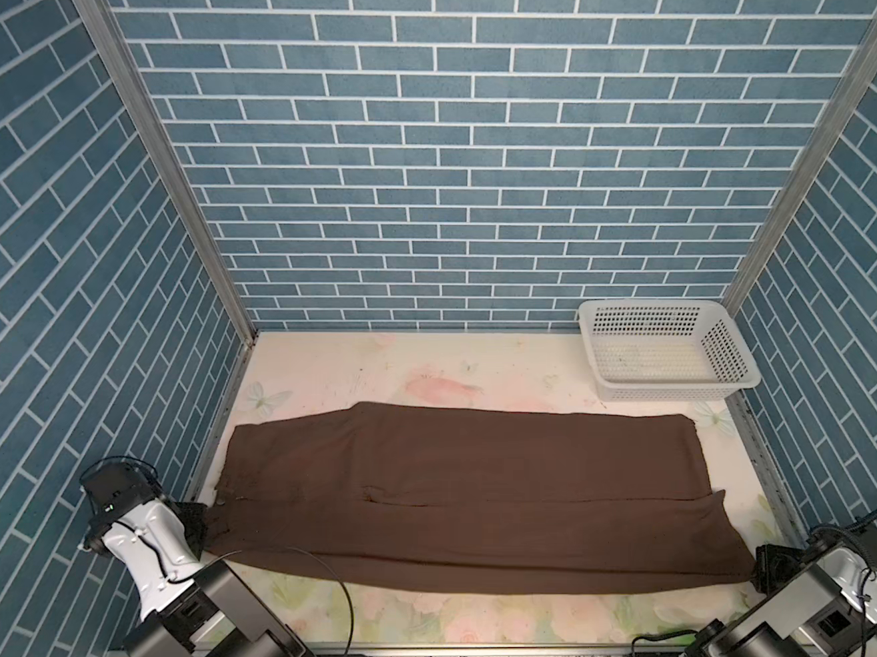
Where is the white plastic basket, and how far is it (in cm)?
(637, 350), 120.0 cm
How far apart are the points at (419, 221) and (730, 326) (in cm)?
74.1
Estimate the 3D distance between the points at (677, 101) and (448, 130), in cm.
40.1
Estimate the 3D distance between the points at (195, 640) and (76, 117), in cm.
75.0
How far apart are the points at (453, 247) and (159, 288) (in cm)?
58.0
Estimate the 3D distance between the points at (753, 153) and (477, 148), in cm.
52.3
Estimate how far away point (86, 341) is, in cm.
73.0
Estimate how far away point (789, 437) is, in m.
1.002
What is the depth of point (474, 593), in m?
0.850
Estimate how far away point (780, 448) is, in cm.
103.2
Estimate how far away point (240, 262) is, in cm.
110.9
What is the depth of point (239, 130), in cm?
88.6
